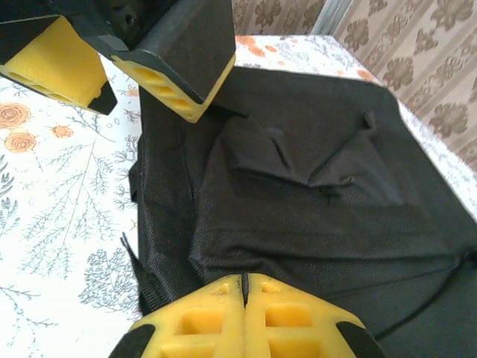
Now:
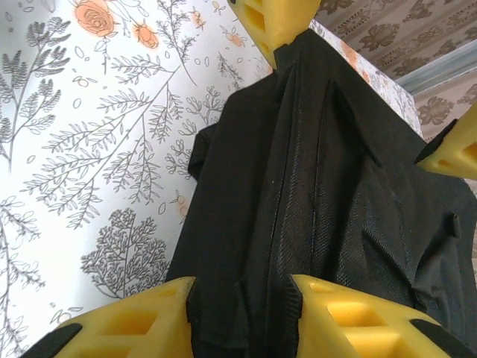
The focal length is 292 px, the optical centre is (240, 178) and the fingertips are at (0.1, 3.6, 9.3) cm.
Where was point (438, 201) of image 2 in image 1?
[343, 109]
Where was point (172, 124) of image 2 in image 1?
[108, 178]
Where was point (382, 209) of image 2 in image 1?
[248, 146]
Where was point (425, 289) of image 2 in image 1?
[329, 182]
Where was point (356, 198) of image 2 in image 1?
[214, 150]
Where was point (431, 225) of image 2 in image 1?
[334, 130]
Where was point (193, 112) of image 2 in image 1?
[121, 161]
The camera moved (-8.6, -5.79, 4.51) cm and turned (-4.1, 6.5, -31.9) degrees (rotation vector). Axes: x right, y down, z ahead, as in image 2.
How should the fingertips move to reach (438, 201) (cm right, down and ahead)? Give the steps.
Same point in image 1: (343, 109)
Lens distortion: small
Without the rotation = (343, 109) rotated by (4.1, -6.5, 31.9) degrees = (335, 146)
Parallax in x = 335 - 438 = -103 px
Pixels from centre = 335 - 240 = 95 px
Depth = (focal length * move right - pixels from centre * move ahead) / parallax = (292 * (-8.6) - 95 * 4.51) / (-103) = (-2511.2 - 428.45) / (-103) = -2939.65 / (-103) = 28.5 cm
Right of the camera: about 19.6 cm
Down from the camera: about 2.3 cm
From the fingertips = (right, down, depth) - fingertips = (19.6, 2.3, 28.5) - (0.1, 3.6, 9.3) = (19.5, -1.3, 19.2) cm
Between the fingers? no
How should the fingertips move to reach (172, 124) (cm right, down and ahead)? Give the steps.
Same point in image 1: (108, 178)
Lens distortion: small
Without the rotation = (108, 178) rotated by (4.1, -6.5, 31.9) degrees = (93, 73)
Parallax in x = 93 - 172 = -79 px
Pixels from centre = 93 - 240 = -147 px
Depth = (focal length * move right - pixels from centre * move ahead) / parallax = (292 * (-8.6) - (-147) * 4.51) / (-79) = (-2511.2 - (-662.97)) / (-79) = -1848.23 / (-79) = 23.4 cm
Right of the camera = (x - centre x) * depth / focal length = (172 - 240) * 23.4 / 292 = -5.4 cm
Down from the camera = (y - centre y) * depth / focal length = (124 - 178) * 23.4 / 292 = -4.3 cm
From the fingertips = (right, down, depth) - fingertips = (-5.4, -4.3, 23.4) - (0.1, 3.6, 9.3) = (-5.5, -7.9, 14.1) cm
Between the fingers? no
